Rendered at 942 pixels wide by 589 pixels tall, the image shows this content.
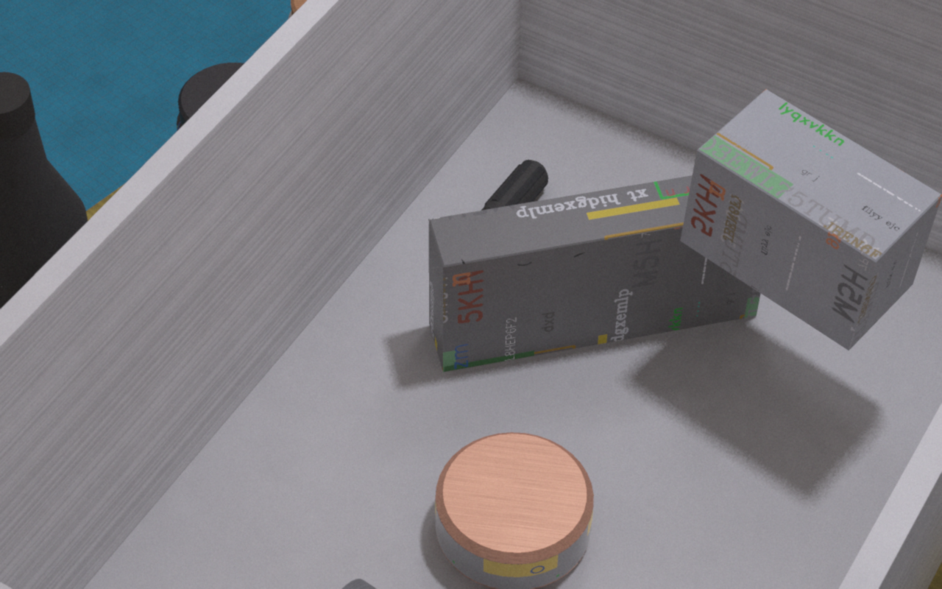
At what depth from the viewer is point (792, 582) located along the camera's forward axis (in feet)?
3.457

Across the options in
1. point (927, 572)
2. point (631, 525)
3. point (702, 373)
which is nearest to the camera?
point (927, 572)

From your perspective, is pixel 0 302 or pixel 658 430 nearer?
pixel 0 302

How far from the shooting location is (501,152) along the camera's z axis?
126.3cm

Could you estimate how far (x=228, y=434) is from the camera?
43.83 inches

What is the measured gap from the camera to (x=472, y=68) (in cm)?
123.1

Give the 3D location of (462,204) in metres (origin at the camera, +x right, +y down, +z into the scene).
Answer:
(-0.005, -0.057, 1.232)

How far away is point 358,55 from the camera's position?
1.078m

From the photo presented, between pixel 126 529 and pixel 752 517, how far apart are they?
0.342 meters

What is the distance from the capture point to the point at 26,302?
35.10 inches

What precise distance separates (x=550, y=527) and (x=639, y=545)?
0.206 feet

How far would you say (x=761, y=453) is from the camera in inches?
43.66

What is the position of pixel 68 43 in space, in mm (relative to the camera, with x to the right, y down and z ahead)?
(-553, -344, 2690)

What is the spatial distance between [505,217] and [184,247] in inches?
7.76

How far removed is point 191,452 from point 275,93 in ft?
0.713

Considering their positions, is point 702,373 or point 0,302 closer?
point 0,302

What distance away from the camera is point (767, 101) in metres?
1.052
